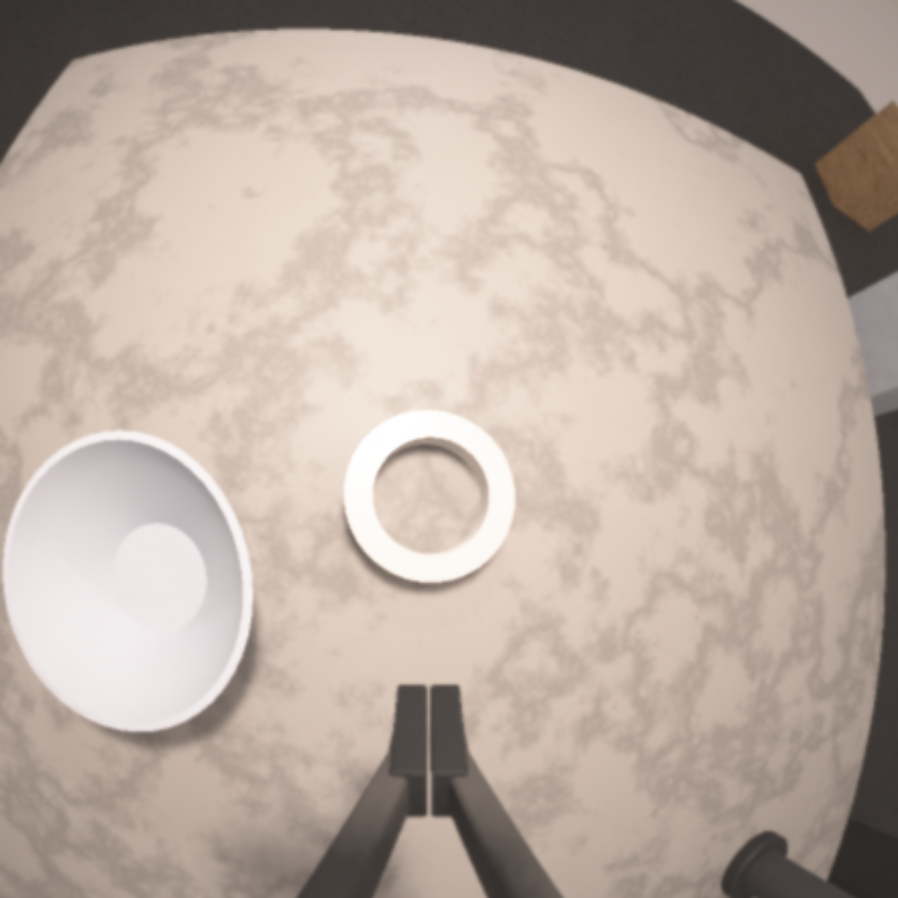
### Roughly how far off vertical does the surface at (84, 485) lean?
31°

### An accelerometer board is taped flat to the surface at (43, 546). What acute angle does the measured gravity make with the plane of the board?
30°

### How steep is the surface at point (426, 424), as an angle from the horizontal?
2°

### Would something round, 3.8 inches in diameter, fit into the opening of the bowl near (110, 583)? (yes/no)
Yes

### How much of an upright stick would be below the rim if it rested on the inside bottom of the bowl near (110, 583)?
2.7 inches

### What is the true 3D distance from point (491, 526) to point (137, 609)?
9.8 inches

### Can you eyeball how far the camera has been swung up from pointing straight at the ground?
16°

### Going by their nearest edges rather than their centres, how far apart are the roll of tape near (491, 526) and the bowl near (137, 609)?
2.8 inches

